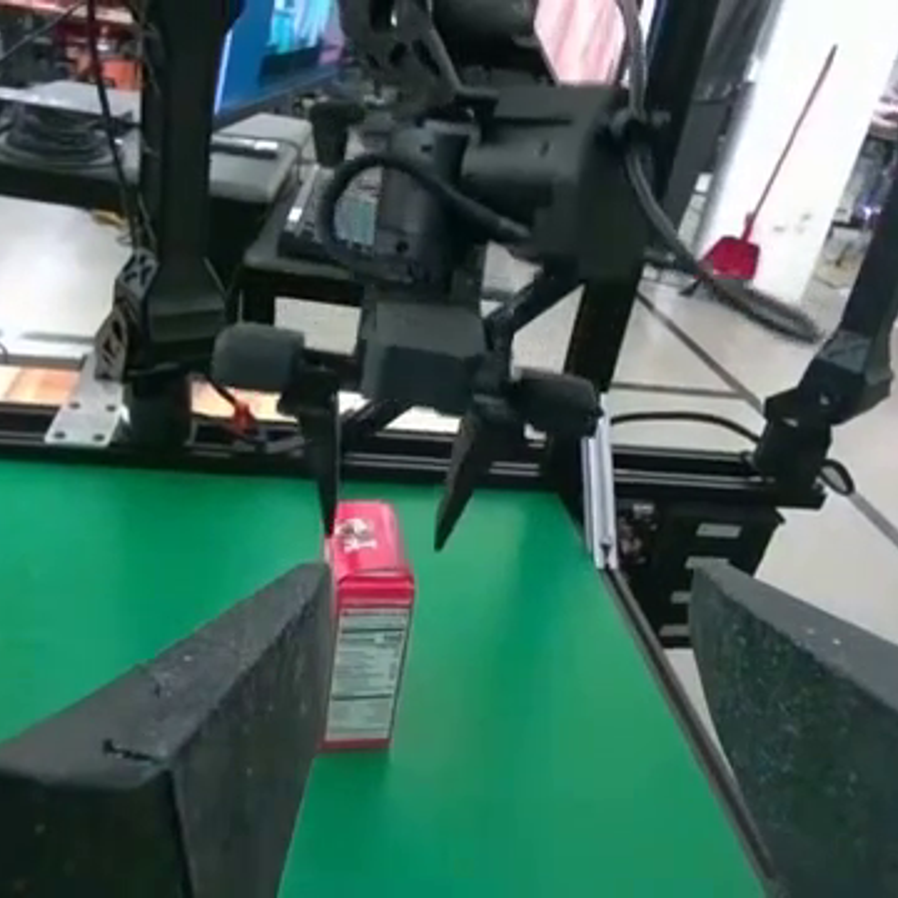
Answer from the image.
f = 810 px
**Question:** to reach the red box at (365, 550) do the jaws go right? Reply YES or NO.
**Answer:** NO

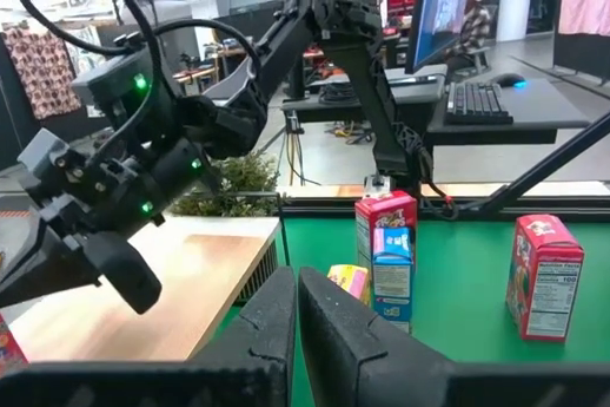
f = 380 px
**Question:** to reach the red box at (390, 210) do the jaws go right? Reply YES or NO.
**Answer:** YES

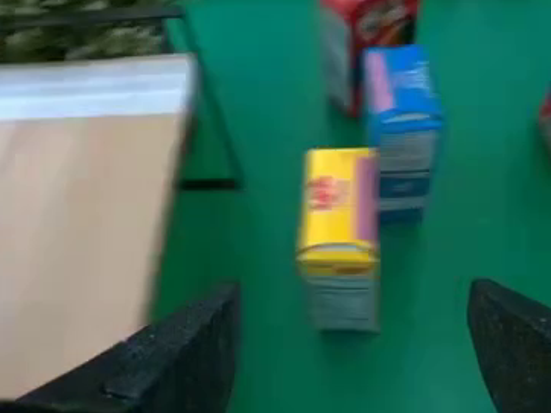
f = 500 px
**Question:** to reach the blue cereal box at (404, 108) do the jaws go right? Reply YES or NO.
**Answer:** YES

